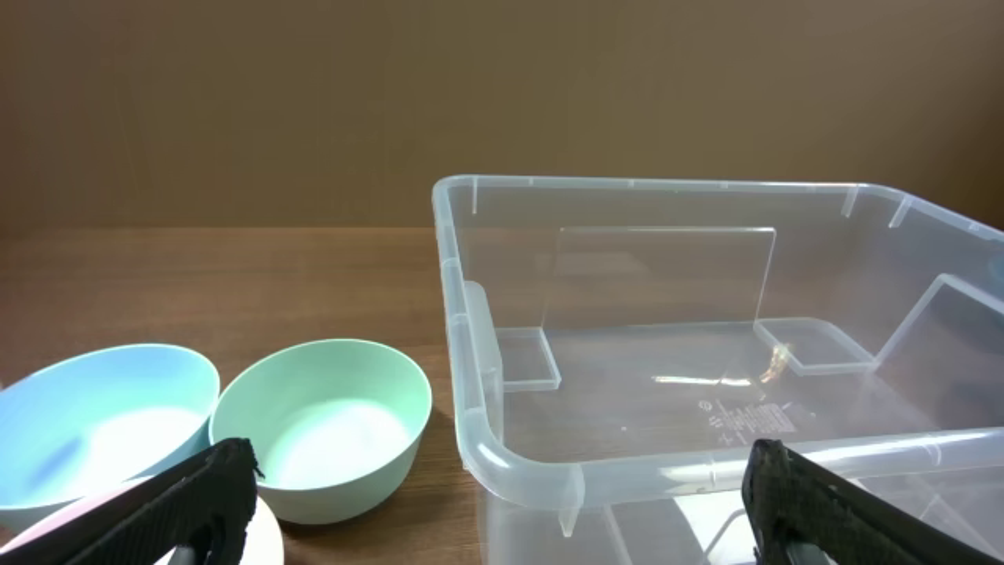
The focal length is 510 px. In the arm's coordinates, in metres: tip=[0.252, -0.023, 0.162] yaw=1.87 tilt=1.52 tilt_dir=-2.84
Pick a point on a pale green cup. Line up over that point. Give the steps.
Pale green cup: at (330, 402)
Going straight down, the gripper lands: below the image
Gap right in the image ≈ -0.106 m
Gap up in the image ≈ 0.193 m
Image right, in the arm's axes = (cos(yaw), sin(yaw)) = (cos(1.87), sin(1.87)) = (-0.295, 0.956)
Image up, in the arm's axes = (-sin(yaw), cos(yaw)) = (-0.956, -0.295)
Move = gap right · image right + gap up · image up = -0.106 · (-0.295, 0.956) + 0.193 · (-0.956, -0.295) = (-0.153, -0.158) m
Goal = tip + move = (0.252, -0.023) + (-0.153, -0.158) = (0.099, -0.181) m
Distance to move = √((-0.153)² + (-0.158)²) = 0.220 m
Lined up before the move (within 0.02 m)? 0.220 ≥ 0.02, so no
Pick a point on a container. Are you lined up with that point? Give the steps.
Container: at (692, 316)
Going straight down, the gripper lands: below the image
Gap right in the image ≈ 0.173 m
Gap up in the image ≈ 0.304 m
Image right, in the arm's axes = (cos(yaw), sin(yaw)) = (cos(1.87), sin(1.87)) = (-0.295, 0.956)
Image up, in the arm's axes = (-sin(yaw), cos(yaw)) = (-0.956, -0.295)
Move = gap right · image right + gap up · image up = 0.173 · (-0.295, 0.956) + 0.304 · (-0.956, -0.295) = (-0.342, 0.076) m
Goal = tip + move = (0.252, -0.023) + (-0.342, 0.076) = (-0.090, 0.053) m
Distance to move = √((-0.342)² + 0.076²) = 0.350 m
Lined up (within 0.02 m)? 0.350 ≥ 0.02, so no
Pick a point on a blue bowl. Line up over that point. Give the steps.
Blue bowl: at (105, 415)
Going straight down, the gripper lands: below the image
Gap right in the image ≈ -0.238 m
Gap up in the image ≈ 0.168 m
Image right, in the arm's axes = (cos(yaw), sin(yaw)) = (cos(1.87), sin(1.87)) = (-0.295, 0.956)
Image up, in the arm's axes = (-sin(yaw), cos(yaw)) = (-0.956, -0.295)
Move = gap right · image right + gap up · image up = -0.238 · (-0.295, 0.956) + 0.168 · (-0.956, -0.295) = (-0.090, -0.277) m
Goal = tip + move = (0.252, -0.023) + (-0.090, -0.277) = (0.162, -0.300) m
Distance to move = √((-0.090)² + (-0.277)²) = 0.291 m
Lined up before the move (within 0.02 m)? 0.291 ≥ 0.02, so no
